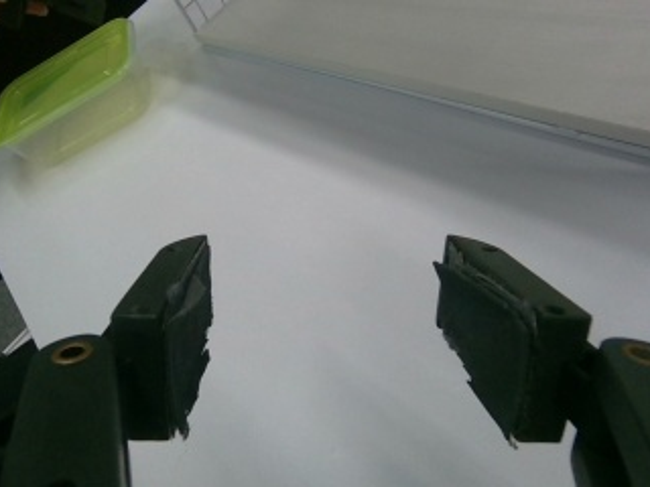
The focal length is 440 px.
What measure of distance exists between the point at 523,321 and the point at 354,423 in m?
0.130

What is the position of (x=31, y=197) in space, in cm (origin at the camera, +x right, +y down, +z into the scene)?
(-26.2, -4.1, 37.1)

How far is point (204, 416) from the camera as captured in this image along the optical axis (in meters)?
0.209

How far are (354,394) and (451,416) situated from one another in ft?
0.132

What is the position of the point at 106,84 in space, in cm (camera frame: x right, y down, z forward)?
(-17.7, -13.0, 34.3)

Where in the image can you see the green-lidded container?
(66, 86)

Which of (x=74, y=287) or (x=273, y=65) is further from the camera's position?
(x=273, y=65)

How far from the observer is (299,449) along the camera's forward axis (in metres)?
0.187

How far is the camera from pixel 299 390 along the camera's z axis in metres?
0.201

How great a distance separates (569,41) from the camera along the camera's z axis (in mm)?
239

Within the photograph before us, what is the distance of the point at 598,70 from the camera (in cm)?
22.4

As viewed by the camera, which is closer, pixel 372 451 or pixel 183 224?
pixel 372 451

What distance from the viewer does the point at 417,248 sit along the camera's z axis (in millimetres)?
222

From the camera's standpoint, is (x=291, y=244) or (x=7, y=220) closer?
(x=291, y=244)

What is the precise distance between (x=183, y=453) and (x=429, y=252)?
5.93 inches

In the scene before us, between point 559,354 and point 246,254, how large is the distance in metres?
0.202

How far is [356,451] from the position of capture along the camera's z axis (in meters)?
0.180

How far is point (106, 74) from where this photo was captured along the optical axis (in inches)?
13.64
